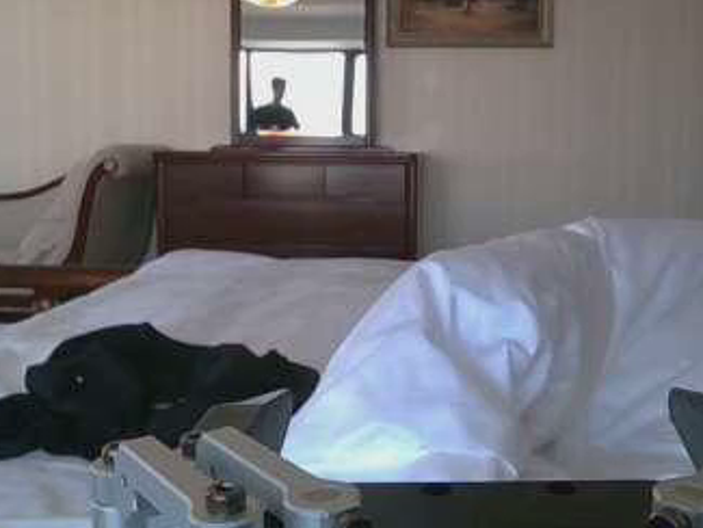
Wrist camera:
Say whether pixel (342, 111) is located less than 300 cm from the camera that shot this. No
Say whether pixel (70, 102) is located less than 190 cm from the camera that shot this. No
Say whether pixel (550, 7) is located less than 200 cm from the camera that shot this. No
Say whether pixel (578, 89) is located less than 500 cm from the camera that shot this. Yes
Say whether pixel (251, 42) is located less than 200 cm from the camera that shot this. No
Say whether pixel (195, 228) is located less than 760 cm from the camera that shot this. Yes
